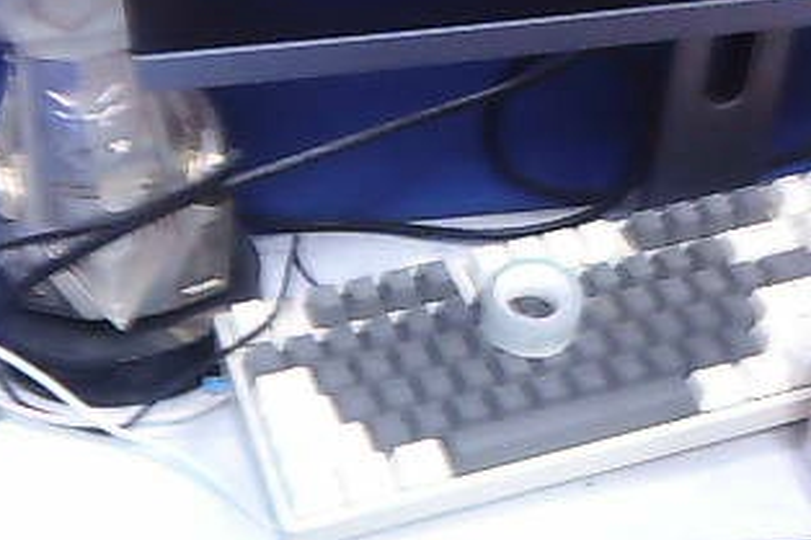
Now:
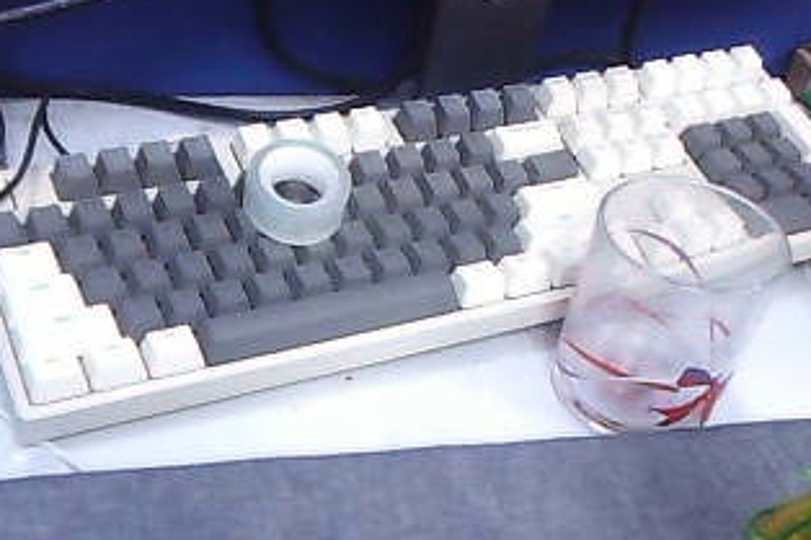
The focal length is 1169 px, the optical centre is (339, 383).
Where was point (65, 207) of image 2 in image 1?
[319, 335]
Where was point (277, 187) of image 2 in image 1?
[512, 304]
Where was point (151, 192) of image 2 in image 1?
[394, 316]
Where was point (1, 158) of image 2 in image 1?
[260, 293]
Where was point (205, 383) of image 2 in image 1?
[452, 493]
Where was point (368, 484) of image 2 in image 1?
out of view
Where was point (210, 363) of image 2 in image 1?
[457, 473]
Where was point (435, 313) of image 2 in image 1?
[675, 418]
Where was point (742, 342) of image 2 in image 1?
out of view
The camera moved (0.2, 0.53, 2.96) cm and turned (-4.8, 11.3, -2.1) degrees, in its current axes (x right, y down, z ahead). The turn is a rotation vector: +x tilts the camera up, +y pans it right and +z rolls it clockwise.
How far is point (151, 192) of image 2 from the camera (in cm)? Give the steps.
In image 1: (394, 316)
Lens distortion: small
Without the rotation = (394, 316) rotated by (4.8, -11.3, 2.1) degrees = (166, 213)
Parallax in y = 213 - 192 = 21 px
Pixels from centre = 213 - 383 = -170 px
Depth = (focal length · move down - pixels from centre · move ahead) / parallax = (1169 · 0.53 - (-170) · 2.96) / 21 = (619.57 - (-503.2)) / 21 = 1122.77 / 21 = 53.5 cm
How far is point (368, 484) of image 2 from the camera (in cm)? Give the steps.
In image 1: out of view, so can't triangulate
Depth ≈ 43.8 cm
